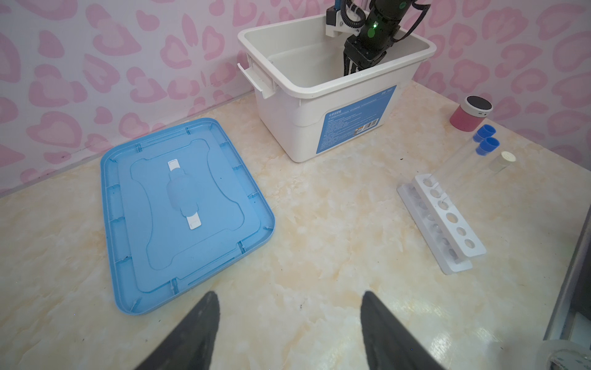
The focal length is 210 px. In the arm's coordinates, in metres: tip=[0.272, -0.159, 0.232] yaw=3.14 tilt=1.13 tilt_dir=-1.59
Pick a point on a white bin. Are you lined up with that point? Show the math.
White bin: at (319, 108)
Going straight down, the gripper lands at: (281, 339)
Offset right in the picture ≈ 0.059 m
Offset up in the picture ≈ 0.277 m
Picture right, in the arm's axes = (cos(yaw), sin(yaw)) = (cos(3.14), sin(3.14)) = (-1.000, 0.002)
Picture up, in the arm's axes = (-sin(yaw), cos(yaw)) = (-0.002, -1.000)
Move = offset right × picture right + offset up × picture up = 0.059 × (-1.000, 0.002) + 0.277 × (-0.002, -1.000) = (-0.060, -0.277) m
New position = tip + move = (0.272, -0.159) + (-0.060, -0.277) = (0.212, -0.436) m
Distance to move = √((-0.060)² + (-0.277)²) = 0.283 m
Lined up (within 0.02 m)? 0.283 ≥ 0.02, so no
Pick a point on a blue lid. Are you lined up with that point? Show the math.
Blue lid: at (187, 212)
Going straight down, the gripper lands at: (281, 339)
Offset right in the picture ≈ -0.166 m
Offset up in the picture ≈ 0.175 m
Picture right, in the arm's axes = (cos(yaw), sin(yaw)) = (cos(3.14), sin(3.14)) = (-1.000, 0.002)
Picture up, in the arm's axes = (-sin(yaw), cos(yaw)) = (-0.002, -1.000)
Move = offset right × picture right + offset up × picture up = -0.166 × (-1.000, 0.002) + 0.175 × (-0.002, -1.000) = (0.166, -0.175) m
New position = tip + move = (0.272, -0.159) + (0.166, -0.175) = (0.438, -0.334) m
Distance to move = √(0.166² + (-0.175)²) = 0.241 m
Lined up (within 0.02 m)? 0.241 ≥ 0.02, so no
